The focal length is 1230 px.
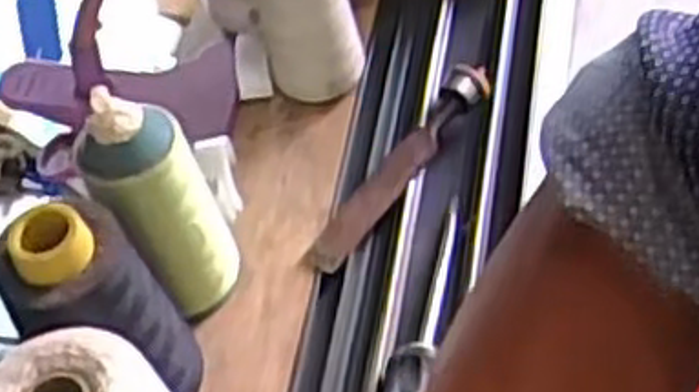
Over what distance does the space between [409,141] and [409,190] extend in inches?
1.00

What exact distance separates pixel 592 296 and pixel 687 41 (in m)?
0.081

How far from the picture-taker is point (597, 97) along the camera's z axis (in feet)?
1.200

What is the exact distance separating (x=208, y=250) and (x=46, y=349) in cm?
11.6

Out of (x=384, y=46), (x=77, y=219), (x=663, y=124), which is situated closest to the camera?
(x=663, y=124)

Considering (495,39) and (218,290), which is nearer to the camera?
(218,290)

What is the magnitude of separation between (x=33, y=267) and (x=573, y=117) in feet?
0.620

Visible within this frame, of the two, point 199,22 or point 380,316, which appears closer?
point 380,316

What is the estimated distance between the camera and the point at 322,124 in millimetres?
578

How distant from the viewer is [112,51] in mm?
1014

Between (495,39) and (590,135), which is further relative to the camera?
(495,39)

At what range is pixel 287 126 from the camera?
584 mm

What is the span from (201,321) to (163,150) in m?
0.093

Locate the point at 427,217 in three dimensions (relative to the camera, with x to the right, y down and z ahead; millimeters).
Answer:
(35, 10, 548)

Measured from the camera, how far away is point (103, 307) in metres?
0.431

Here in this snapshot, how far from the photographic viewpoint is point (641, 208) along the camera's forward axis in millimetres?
343

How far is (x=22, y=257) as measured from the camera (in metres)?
0.422

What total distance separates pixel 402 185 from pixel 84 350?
0.201 metres

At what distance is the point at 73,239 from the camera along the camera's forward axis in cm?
42.6

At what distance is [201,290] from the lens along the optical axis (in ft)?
1.664

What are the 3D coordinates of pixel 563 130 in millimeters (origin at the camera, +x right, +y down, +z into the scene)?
(65, -20, 372)

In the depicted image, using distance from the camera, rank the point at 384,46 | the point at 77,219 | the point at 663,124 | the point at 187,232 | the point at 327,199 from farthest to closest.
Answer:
1. the point at 384,46
2. the point at 327,199
3. the point at 187,232
4. the point at 77,219
5. the point at 663,124

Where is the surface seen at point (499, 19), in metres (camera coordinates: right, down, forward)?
(0.078, -0.093, 0.640)
